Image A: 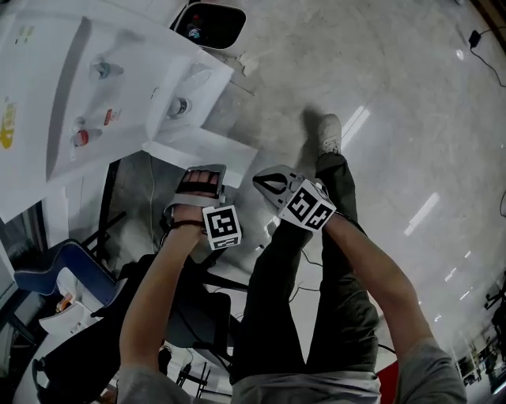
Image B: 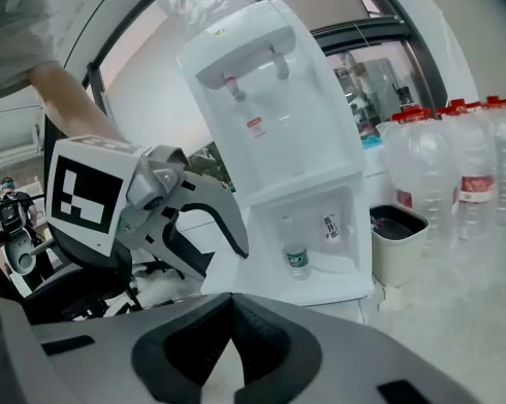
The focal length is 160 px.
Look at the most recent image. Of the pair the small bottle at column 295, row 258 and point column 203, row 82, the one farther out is the small bottle at column 295, row 258.
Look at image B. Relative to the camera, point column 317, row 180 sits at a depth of 32.7 cm.
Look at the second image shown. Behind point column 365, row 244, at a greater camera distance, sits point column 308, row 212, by 10.4 cm.
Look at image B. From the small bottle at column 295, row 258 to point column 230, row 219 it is 37.3 cm.
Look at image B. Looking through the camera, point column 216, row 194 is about 14.8 cm away.
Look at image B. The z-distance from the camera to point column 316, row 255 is 50.7 cm.
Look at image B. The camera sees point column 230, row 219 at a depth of 15.7 cm.
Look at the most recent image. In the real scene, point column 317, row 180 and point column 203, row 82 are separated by 34.6 cm, point to point.
